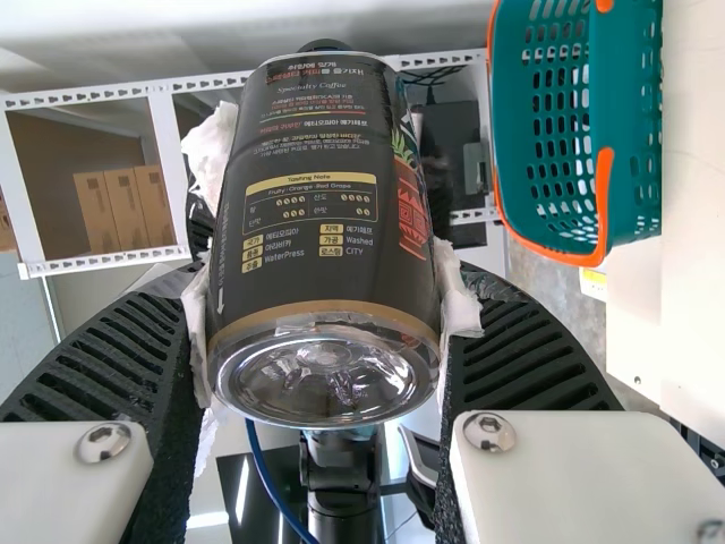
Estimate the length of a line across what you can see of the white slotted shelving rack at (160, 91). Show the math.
Physical size ≈ 41.4 cm
Opposite edges: (121, 84), (139, 263)
Apparent size = √((139 - 121)² + (263 - 84)²) = 180 px
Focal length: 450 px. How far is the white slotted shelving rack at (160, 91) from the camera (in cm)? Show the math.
Depth = focal length × physical size / apparent size = 450 × 41.4 / 180 = 103.5 cm
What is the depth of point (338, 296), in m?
0.089
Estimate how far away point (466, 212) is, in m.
1.091
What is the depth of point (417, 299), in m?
0.097
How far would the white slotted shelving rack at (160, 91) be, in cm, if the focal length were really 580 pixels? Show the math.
Depth = focal length × physical size / apparent size = 580 × 41.4 / 180 = 133.4 cm
